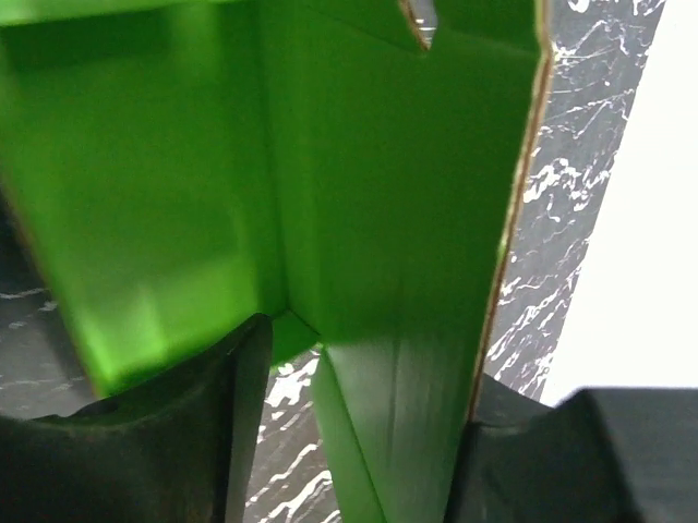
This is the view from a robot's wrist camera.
Prompt: Give me the depth of the spot at (96, 154).
Response: Approx. 12.9 centimeters.

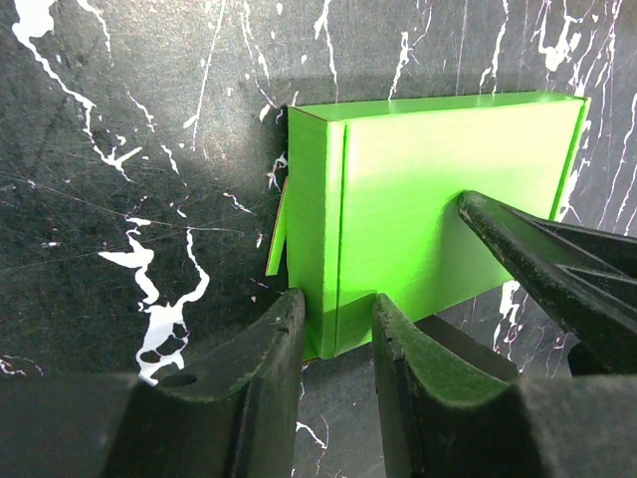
Prompt: Give me the depth of the spot at (148, 184).
Response: Approx. 11.8 centimeters.

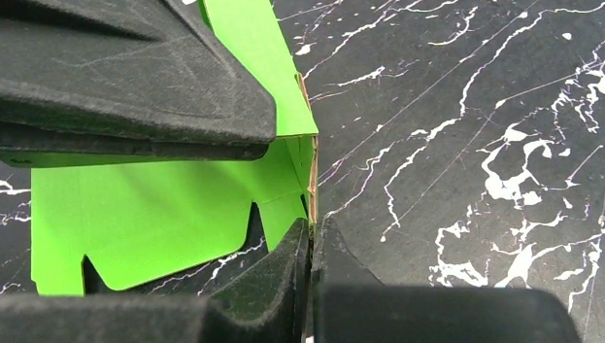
Prompt: Give me the depth of the spot at (541, 39).
Response: Approx. 22.2 centimeters.

